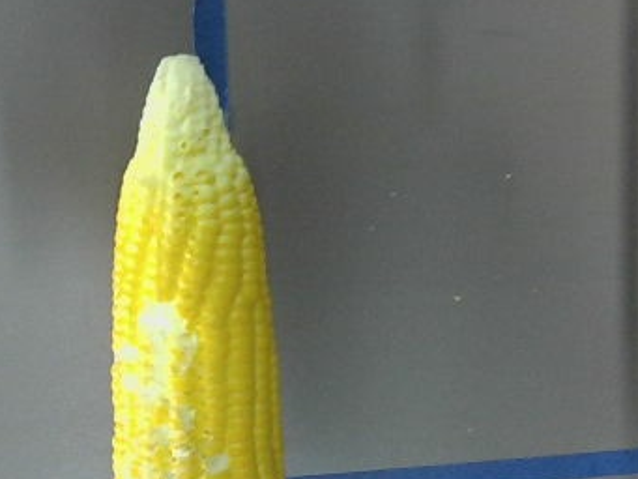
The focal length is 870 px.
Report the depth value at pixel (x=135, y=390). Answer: 246 mm, roughly.
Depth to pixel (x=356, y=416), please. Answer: Roughly 304 mm from the viewpoint.
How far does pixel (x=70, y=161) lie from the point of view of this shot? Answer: Close to 273 mm.
